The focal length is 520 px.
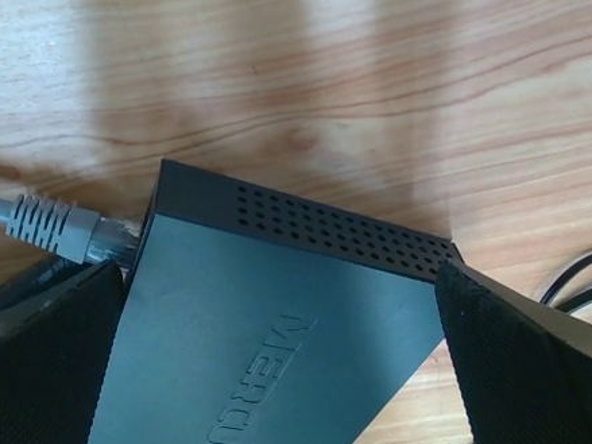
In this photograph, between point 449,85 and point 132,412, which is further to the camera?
point 132,412

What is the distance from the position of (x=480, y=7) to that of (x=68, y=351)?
4.98 inches

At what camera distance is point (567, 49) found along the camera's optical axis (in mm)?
138

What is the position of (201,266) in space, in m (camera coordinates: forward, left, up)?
(0.138, 0.025, -0.012)

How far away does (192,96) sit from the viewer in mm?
135

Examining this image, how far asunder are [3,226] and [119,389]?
0.06 meters

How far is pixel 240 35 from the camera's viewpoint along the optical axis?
0.416 ft

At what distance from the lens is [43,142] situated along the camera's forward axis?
5.46 inches

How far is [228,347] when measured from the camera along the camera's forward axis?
15.9cm

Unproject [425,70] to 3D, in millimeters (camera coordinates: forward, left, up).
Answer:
(138, -34, 40)

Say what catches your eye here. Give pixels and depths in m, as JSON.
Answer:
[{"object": "grey plug", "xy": [57, 226], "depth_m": 0.139}]

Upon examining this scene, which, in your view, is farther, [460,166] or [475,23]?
[460,166]

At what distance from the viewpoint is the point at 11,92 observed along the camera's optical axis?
0.13 metres

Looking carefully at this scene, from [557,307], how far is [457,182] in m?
0.08

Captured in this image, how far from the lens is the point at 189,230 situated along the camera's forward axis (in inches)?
5.12

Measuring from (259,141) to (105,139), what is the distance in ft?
0.14

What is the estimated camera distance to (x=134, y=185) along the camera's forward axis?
0.15 metres

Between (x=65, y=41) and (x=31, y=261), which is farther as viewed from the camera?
(x=31, y=261)
